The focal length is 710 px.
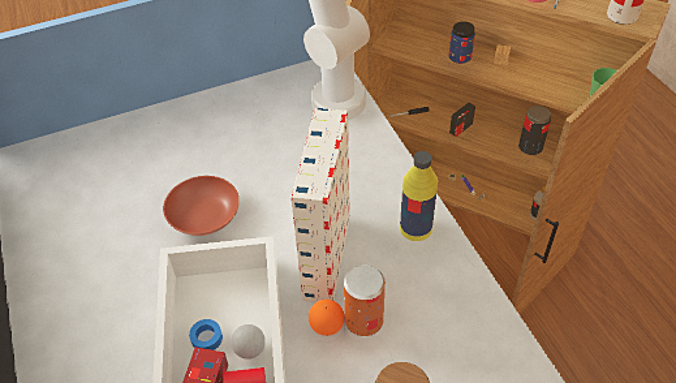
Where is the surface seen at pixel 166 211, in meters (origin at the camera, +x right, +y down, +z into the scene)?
(-0.332, 0.039, 1.351)

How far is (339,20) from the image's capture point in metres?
1.40

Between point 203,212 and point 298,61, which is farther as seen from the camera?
point 298,61

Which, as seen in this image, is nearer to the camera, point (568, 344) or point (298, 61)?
point (298, 61)

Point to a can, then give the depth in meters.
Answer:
(364, 300), 1.109 meters

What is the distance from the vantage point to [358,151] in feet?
4.88

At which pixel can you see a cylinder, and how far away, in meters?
(244, 379), 1.110 meters

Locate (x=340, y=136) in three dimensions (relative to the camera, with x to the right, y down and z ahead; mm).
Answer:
(3, -87, 1120)

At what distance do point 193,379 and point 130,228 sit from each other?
1.283 ft

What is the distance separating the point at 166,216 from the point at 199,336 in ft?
0.85

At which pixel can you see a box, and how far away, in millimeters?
(322, 203), 1037 millimeters

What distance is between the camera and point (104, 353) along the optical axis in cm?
118.5

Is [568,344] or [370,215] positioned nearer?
[370,215]

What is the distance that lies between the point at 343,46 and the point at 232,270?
0.49 m

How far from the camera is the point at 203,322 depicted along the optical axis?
3.927 feet

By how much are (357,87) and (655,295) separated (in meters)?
1.31

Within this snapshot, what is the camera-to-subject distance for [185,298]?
4.106 feet

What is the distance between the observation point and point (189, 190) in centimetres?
140.3

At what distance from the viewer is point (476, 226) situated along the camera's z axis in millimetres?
2476

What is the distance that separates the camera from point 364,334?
1187 millimetres
